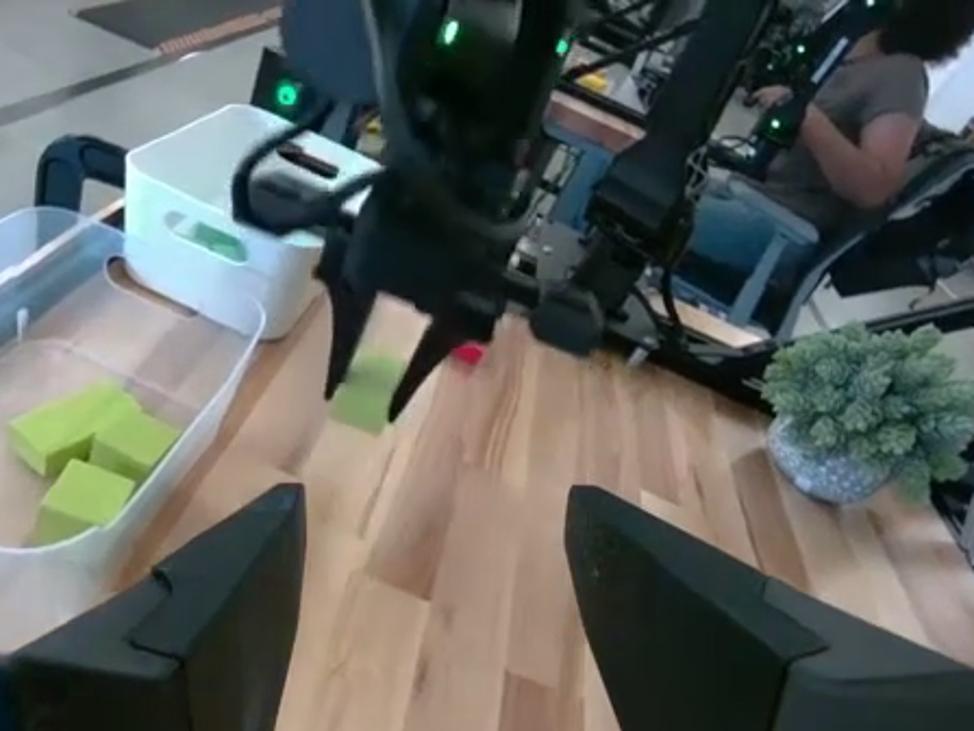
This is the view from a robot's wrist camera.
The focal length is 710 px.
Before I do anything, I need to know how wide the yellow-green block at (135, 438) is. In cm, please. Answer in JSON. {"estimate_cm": 3.3}
